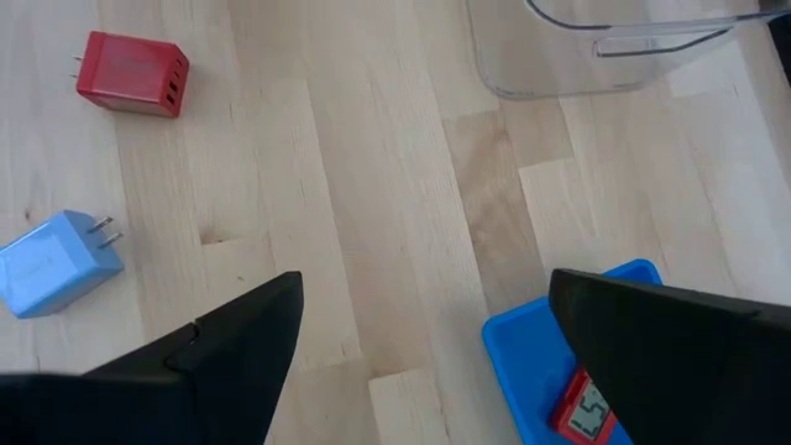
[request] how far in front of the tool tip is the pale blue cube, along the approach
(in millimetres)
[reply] 125
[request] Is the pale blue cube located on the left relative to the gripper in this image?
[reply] yes
